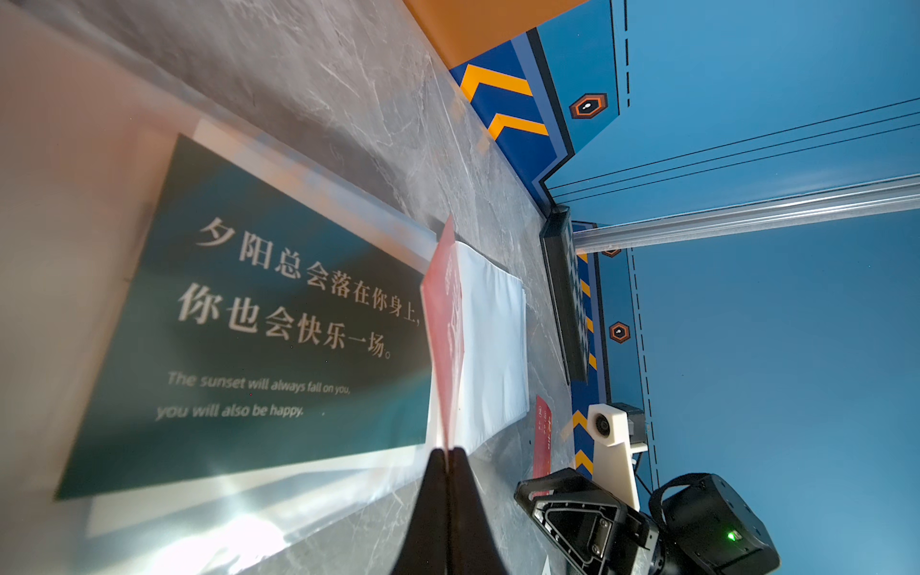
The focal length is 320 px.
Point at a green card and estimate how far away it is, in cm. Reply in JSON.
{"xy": [266, 364], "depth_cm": 11.1}
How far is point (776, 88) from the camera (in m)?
0.38
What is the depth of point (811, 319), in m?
0.60
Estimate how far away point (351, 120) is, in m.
0.19
